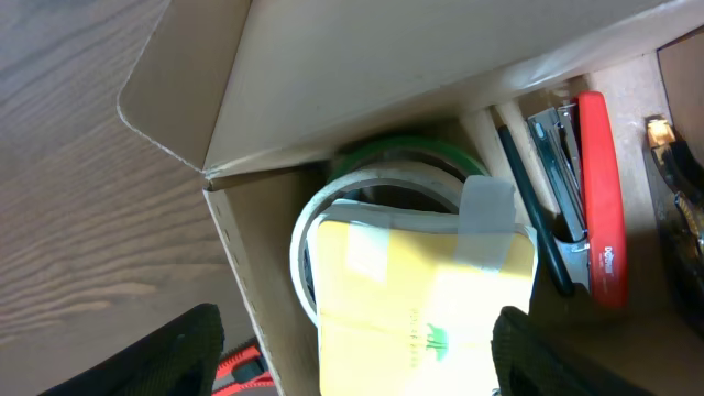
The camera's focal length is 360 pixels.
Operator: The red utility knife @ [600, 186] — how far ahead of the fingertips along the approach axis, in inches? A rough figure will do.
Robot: 3 inches
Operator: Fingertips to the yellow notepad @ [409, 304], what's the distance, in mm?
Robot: 29 millimetres
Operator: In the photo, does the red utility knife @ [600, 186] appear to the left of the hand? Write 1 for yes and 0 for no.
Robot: 0
